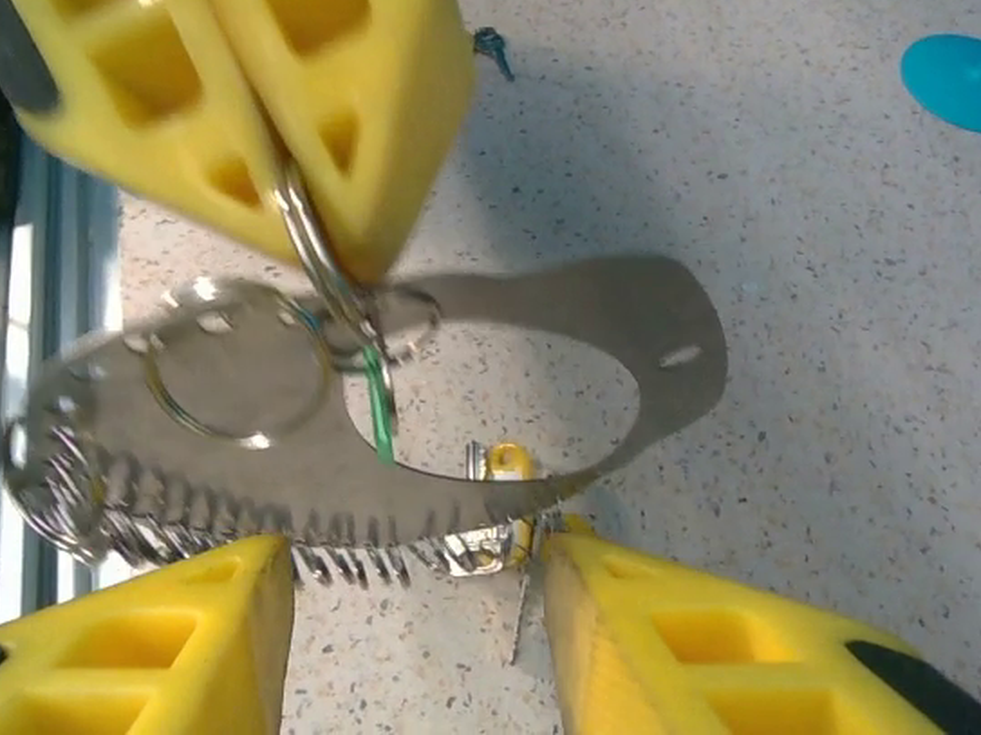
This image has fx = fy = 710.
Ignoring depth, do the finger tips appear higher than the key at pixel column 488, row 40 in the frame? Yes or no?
No.
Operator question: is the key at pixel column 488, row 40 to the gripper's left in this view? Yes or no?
no
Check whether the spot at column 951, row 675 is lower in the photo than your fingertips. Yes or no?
Yes.
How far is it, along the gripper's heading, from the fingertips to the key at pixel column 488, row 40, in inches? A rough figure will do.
The key at pixel column 488, row 40: 14in.
